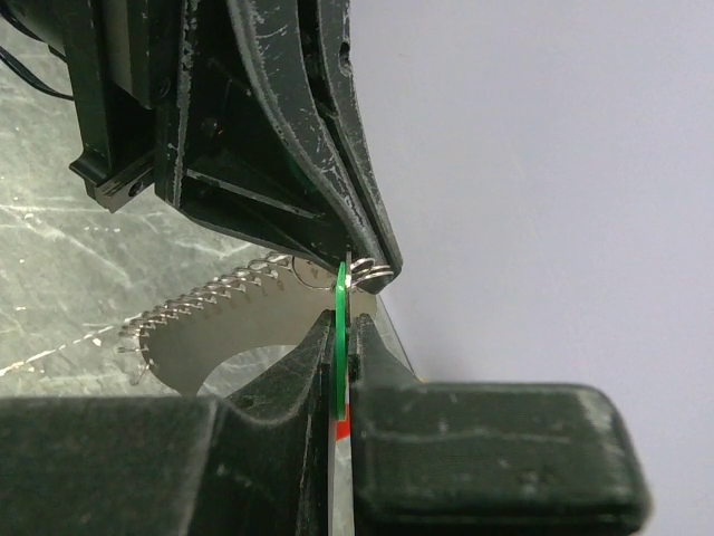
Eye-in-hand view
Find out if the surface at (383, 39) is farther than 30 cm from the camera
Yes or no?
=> yes
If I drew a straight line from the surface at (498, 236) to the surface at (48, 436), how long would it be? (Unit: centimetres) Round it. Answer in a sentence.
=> The distance from the surface at (498, 236) to the surface at (48, 436) is 69 cm.
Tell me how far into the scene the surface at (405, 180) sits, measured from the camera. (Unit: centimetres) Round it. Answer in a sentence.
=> The estimated depth of the surface at (405, 180) from the camera is 74 cm.
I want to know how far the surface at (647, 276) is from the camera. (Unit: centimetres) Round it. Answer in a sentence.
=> The range from the camera to the surface at (647, 276) is 57 cm.
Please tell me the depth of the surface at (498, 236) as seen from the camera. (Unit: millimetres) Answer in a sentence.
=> Along the camera's viewing axis, the surface at (498, 236) is 677 mm out.
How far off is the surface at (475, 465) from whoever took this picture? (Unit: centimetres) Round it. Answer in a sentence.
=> In camera coordinates, the surface at (475, 465) has a depth of 3 cm.
